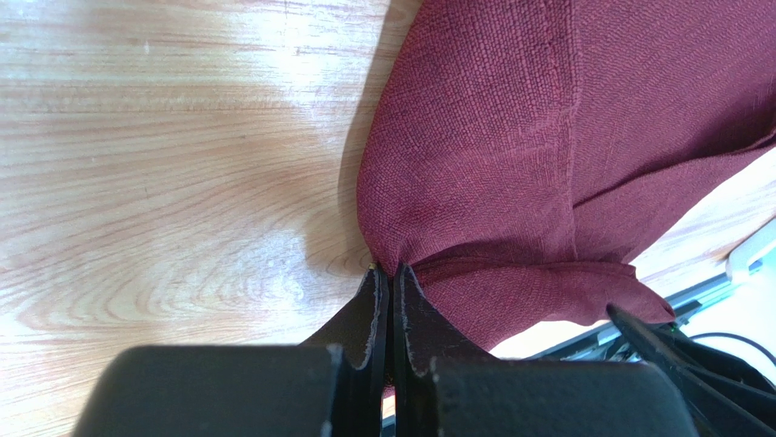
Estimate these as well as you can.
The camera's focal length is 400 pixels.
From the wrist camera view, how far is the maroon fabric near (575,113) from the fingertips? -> 3.6 inches
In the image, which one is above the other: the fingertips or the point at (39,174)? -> the point at (39,174)
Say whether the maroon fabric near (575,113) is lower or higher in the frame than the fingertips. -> higher
